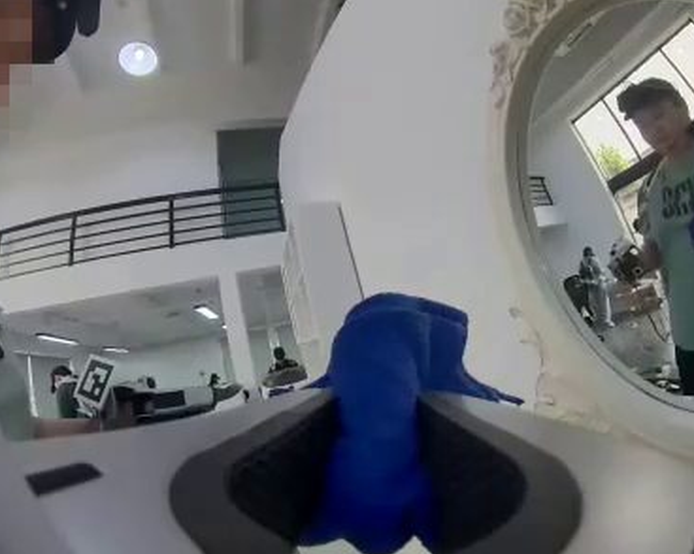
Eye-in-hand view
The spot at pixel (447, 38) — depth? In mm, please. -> Close to 486mm.
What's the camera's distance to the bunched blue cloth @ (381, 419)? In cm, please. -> Somewhere near 9.8cm.
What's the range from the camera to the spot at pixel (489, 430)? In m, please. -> Estimated at 0.070m.
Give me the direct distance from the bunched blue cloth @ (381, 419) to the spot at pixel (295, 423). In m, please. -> Looks like 0.033m.
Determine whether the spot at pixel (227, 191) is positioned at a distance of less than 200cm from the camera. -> no
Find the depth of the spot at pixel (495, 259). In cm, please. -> It's roughly 53.7cm from the lens.
